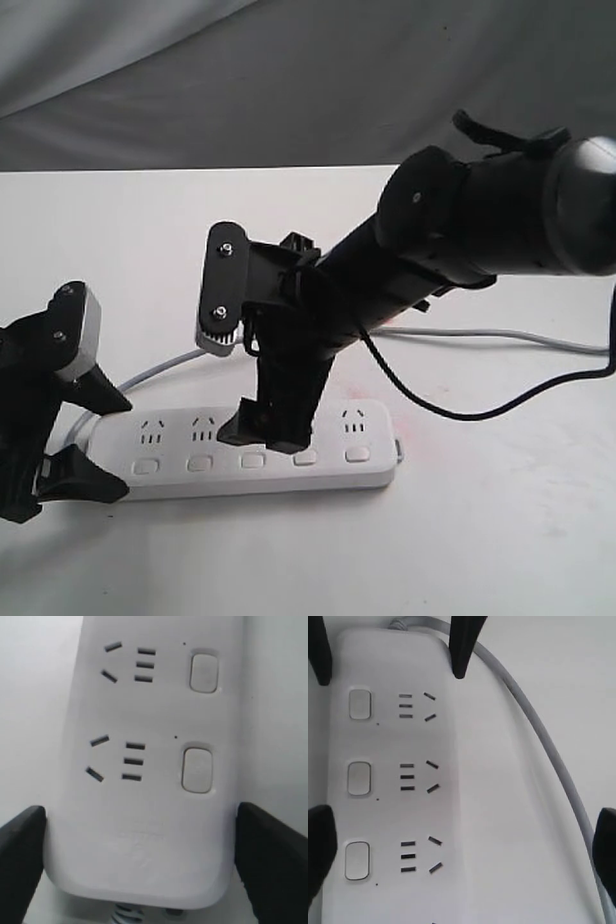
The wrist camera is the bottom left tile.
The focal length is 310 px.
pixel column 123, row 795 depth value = 118 mm
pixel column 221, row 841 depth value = 93 mm
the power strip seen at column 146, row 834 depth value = 116 mm
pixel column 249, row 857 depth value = 81 mm
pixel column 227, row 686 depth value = 132 mm
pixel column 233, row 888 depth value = 83 mm
